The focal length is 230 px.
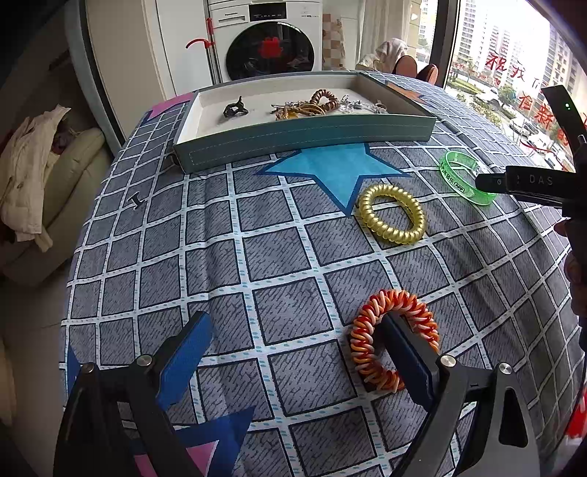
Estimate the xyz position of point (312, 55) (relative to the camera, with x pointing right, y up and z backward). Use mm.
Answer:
(91, 1117, -937)

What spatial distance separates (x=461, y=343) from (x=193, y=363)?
14.8 cm

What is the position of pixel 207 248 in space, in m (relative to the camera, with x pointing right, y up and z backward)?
(-0.060, 0.002, -0.146)

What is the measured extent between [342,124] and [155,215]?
0.192 meters

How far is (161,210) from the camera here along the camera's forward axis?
171 millimetres

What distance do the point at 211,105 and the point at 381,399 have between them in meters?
0.418

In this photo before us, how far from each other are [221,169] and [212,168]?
1.1 centimetres

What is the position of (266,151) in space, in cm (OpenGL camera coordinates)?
(-2.8, 9.4, -19.9)

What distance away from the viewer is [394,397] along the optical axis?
0.300 ft

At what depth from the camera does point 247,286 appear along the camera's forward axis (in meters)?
0.129

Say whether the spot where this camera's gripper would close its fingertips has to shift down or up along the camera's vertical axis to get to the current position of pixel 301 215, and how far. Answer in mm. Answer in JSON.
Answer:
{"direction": "up", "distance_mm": 60}

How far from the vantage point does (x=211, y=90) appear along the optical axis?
0.280 metres

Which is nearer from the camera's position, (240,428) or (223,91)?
(240,428)

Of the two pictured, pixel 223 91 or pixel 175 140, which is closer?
pixel 175 140

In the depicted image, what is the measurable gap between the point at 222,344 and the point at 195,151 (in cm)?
16.2

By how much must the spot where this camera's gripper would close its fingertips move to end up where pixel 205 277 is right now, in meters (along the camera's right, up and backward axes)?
(-0.057, 0.018, -0.004)

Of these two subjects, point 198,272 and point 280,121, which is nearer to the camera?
point 198,272

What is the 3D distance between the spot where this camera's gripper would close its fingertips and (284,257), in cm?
3.3

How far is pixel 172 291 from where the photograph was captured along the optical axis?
0.130 meters

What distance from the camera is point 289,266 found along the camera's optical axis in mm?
136

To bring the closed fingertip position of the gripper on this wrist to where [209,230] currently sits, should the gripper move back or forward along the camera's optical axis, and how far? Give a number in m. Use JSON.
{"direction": "forward", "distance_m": 0.022}

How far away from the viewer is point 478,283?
123 millimetres

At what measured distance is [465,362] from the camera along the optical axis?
0.096m

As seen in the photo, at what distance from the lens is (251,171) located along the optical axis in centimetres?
18.9

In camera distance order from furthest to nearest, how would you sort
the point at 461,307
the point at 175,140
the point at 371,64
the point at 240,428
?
the point at 371,64 → the point at 175,140 → the point at 461,307 → the point at 240,428

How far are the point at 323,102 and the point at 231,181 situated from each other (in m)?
0.210

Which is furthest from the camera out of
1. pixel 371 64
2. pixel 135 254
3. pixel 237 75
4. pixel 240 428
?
pixel 237 75
